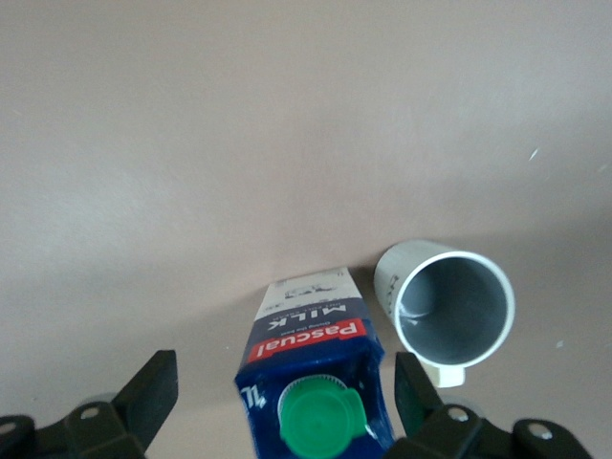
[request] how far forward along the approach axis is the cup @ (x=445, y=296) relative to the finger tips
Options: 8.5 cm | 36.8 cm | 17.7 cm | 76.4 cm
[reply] 17.7 cm
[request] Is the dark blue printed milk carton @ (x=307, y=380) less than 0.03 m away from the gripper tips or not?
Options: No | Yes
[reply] Yes
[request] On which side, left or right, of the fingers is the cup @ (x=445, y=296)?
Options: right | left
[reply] right
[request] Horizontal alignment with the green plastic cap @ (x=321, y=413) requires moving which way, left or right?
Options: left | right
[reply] right
